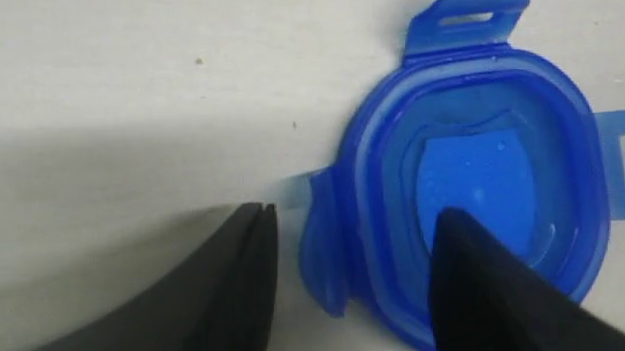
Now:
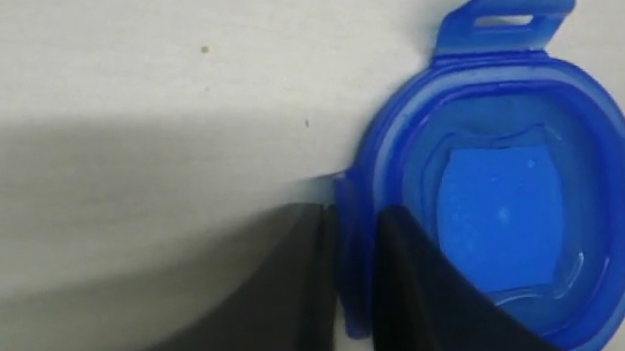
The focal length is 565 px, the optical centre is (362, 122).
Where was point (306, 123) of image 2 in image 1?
[294, 125]
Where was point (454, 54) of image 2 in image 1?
[422, 53]
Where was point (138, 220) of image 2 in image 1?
[145, 218]
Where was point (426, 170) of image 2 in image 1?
[406, 163]
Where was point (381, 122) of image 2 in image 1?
[362, 121]
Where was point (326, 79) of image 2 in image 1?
[310, 84]
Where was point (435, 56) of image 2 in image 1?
[405, 56]
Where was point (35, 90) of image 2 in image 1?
[46, 106]
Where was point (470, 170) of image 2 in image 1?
[446, 161]
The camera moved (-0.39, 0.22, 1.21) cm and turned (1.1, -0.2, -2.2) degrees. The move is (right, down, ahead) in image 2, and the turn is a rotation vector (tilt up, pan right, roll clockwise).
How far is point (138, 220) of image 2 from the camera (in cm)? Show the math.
Match in image 1: (145, 218)
Lens distortion: small
With the camera's turn undone = (145, 218) rotated by (-1.1, 0.2, 2.2) degrees = (143, 221)
Disparity in x = 143 - 138 = 5 px, too small to triangulate
Depth ~ 11.3 cm
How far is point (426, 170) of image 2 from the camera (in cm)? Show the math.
Match in image 1: (406, 163)
Lens distortion: small
With the camera's turn undone = (406, 163) rotated by (-1.1, 0.2, 2.2) degrees = (406, 176)
Disparity in x = 406 - 426 = -20 px
Pixels from centre = 406 - 362 = 44 px
Depth = (focal length * move right - pixels from centre * move ahead) / disparity = (565 * (-0.39) - 44 * 1.21) / (-20) = (-220.35 - 53.24) / (-20) = -273.59 / (-20) = 13.7 cm
